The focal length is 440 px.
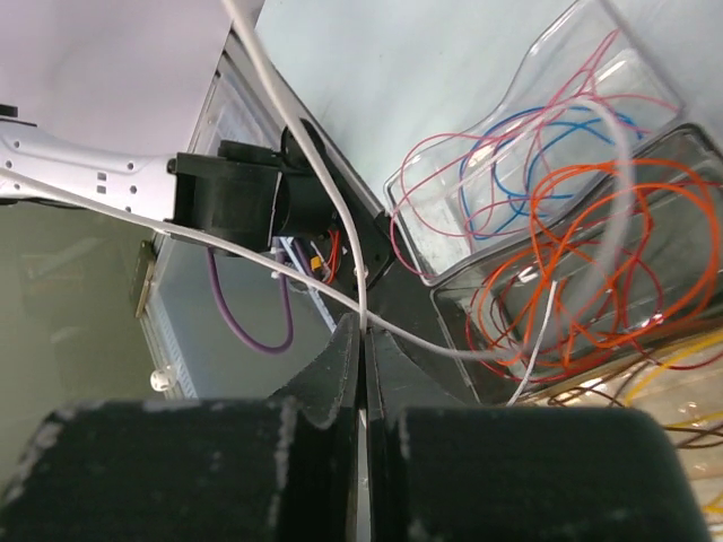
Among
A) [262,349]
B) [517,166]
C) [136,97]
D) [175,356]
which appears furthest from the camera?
[175,356]

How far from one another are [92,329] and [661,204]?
2.311m

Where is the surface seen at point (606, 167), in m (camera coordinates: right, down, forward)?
(0.118, -0.048, 0.208)

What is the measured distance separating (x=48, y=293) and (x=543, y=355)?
2.333 meters

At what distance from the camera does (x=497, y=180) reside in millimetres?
312

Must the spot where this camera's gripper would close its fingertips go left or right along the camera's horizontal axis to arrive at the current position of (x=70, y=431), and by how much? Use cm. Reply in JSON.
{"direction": "left", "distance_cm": 2.0}

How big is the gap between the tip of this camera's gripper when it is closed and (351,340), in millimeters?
35

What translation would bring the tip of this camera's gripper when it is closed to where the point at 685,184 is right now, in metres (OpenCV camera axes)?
(0.153, -0.056, 0.053)

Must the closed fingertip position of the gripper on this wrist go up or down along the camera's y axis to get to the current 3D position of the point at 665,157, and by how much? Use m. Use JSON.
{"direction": "up", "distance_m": 0.066}

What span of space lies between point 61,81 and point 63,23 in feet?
0.234

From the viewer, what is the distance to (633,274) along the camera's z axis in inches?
9.86

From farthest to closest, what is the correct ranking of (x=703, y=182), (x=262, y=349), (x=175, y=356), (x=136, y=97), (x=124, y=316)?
(x=124, y=316) > (x=175, y=356) > (x=136, y=97) > (x=262, y=349) > (x=703, y=182)

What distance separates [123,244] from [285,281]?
218.4 cm

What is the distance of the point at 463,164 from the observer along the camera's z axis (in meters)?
0.332

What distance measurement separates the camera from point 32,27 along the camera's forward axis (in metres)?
0.483

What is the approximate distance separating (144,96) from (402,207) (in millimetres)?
436

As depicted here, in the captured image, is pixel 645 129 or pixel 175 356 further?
pixel 175 356

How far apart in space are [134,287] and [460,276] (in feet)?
2.566

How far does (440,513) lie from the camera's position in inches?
1.10

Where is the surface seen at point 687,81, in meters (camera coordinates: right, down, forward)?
(0.174, -0.099, 0.231)

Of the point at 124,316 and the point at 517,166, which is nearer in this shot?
the point at 517,166

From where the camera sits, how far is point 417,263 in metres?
0.357

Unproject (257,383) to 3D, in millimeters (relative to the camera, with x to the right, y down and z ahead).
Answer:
(-133, 146, 559)

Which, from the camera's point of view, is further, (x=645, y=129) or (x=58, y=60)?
(x=58, y=60)

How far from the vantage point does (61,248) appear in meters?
2.141

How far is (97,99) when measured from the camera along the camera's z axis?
571 millimetres

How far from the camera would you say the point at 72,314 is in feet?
6.632
